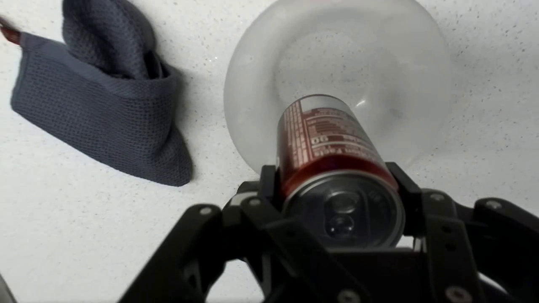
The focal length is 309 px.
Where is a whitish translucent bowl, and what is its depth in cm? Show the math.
Pixel: (248, 84)
Opposite edges: (224, 88), (454, 80)
Size in pixels = √((454 - 224)² + (88 - 80)²) = 230 px
Actual size ≈ 20.4 cm
Distance from the camera = focal length × actual size / size in pixels = 309 × 20.4 / 230 = 27.4 cm
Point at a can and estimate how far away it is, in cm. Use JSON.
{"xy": [328, 130], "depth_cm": 14.9}
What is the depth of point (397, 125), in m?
0.336
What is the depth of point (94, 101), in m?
0.324
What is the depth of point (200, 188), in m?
0.420
